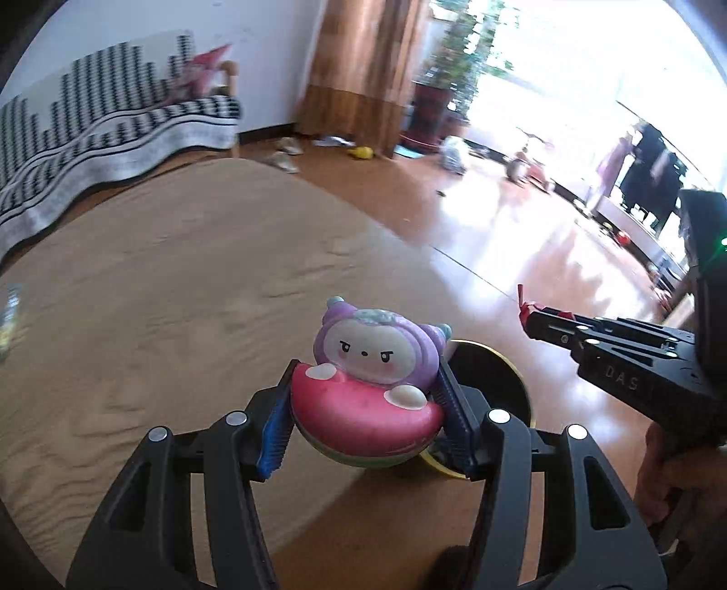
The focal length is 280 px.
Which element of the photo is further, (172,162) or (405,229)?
(405,229)

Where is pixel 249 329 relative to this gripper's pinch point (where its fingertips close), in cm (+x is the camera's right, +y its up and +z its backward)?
(-9.1, 0.6, -7.8)

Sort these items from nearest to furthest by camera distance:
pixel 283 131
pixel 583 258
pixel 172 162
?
pixel 172 162
pixel 583 258
pixel 283 131

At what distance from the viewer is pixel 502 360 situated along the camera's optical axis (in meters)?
0.457

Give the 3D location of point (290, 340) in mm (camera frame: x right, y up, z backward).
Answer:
(-57, -36, -208)

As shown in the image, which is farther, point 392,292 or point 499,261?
point 499,261

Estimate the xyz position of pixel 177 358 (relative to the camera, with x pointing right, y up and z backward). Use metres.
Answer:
(-0.143, -0.049, -0.176)

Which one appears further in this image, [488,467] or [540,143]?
[540,143]

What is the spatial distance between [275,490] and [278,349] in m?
0.105

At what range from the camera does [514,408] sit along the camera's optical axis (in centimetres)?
42.8

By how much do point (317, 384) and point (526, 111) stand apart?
3257mm

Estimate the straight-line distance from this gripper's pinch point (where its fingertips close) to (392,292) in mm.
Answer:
140

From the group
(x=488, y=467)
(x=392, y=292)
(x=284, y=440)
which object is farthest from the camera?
(x=392, y=292)

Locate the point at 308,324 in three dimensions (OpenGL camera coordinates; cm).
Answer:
(-4.5, -2.4, -22.2)

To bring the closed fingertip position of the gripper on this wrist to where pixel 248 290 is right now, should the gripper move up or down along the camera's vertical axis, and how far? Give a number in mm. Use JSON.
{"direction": "up", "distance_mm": 38}

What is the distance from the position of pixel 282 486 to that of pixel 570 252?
1.974m

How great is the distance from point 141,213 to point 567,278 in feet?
5.526

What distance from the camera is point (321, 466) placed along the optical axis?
148 mm

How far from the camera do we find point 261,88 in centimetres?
151.6

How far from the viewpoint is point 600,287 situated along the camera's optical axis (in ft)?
4.118

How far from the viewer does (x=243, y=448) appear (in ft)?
0.213

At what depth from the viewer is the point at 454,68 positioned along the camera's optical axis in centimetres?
165.5

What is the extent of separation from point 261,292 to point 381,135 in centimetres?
183.4

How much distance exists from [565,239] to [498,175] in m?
0.935

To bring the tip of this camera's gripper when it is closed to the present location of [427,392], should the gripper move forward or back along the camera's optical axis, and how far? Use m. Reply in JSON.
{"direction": "back", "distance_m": 0.026}

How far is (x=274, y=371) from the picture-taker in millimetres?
189

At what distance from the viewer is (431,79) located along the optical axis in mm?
1744
